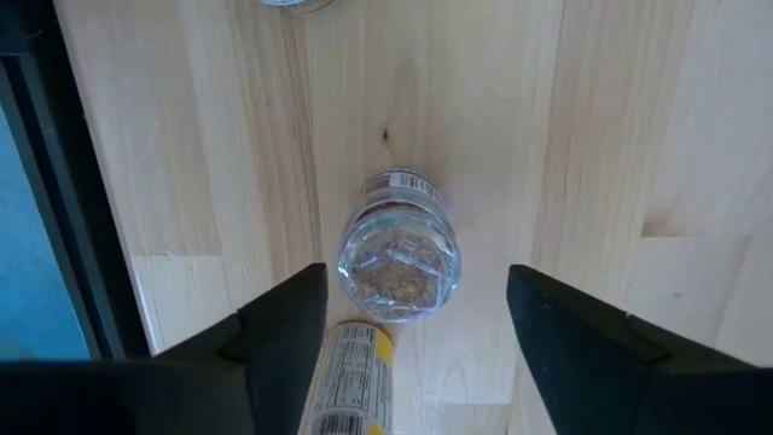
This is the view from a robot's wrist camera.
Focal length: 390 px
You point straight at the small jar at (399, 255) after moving 6 mm to the left and 4 mm up.
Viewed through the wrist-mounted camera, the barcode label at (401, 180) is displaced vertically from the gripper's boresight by 14 mm up.
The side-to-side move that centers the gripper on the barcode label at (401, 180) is 4 mm to the left.
